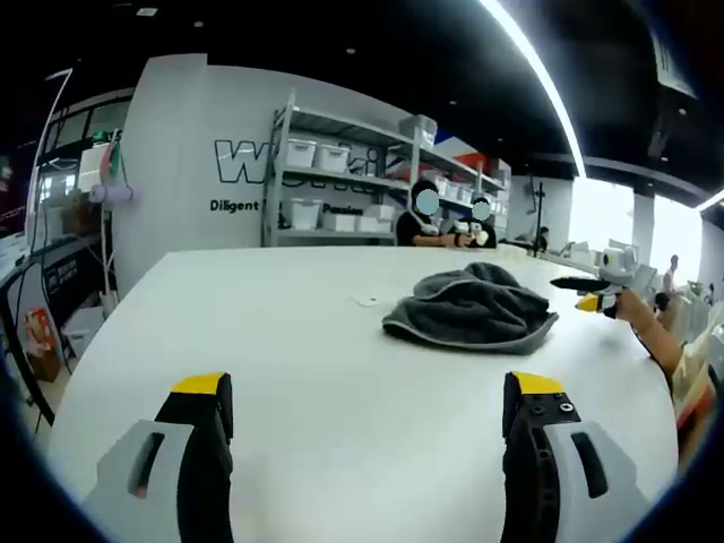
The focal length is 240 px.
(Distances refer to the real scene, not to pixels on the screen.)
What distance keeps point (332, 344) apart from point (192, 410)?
21.6cm

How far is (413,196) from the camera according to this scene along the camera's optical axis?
5.870ft

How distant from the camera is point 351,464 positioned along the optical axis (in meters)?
0.122

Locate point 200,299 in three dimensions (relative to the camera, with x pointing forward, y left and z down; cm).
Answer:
(34.2, 28.6, 4.8)

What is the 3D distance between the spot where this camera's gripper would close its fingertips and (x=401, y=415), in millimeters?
90

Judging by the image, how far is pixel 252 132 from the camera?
6.635 ft

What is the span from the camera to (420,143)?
8.191 feet

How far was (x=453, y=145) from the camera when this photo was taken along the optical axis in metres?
3.816

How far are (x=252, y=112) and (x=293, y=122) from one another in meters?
0.515

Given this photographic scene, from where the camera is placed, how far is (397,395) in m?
0.198

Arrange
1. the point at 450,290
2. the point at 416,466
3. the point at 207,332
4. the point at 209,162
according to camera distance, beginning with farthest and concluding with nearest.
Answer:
the point at 209,162, the point at 450,290, the point at 207,332, the point at 416,466

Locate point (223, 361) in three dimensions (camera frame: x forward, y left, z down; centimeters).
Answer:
(20.7, 15.0, 9.4)

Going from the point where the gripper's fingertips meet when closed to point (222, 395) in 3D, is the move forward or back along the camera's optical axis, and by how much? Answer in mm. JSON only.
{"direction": "back", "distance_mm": 42}

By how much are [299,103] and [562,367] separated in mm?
3047

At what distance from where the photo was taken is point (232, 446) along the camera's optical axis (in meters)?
0.115

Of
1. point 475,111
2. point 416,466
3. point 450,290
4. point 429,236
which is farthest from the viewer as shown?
point 475,111

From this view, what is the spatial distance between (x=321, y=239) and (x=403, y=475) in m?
2.732

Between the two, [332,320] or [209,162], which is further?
[209,162]

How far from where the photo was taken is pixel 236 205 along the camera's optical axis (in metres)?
2.161

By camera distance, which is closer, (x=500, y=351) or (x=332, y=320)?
(x=500, y=351)

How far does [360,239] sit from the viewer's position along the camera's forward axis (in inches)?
117.24

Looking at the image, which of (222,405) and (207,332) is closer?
(222,405)

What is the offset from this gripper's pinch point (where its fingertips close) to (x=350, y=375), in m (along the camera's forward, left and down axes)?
(0.099, 0.014, 0.052)

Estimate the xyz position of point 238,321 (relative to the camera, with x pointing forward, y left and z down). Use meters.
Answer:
(0.294, 0.178, 0.070)

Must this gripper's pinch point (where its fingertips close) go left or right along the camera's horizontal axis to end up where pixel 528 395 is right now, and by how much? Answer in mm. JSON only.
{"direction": "right", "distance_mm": 72}

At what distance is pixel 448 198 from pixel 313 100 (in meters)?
2.224

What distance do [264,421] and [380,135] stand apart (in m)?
2.744
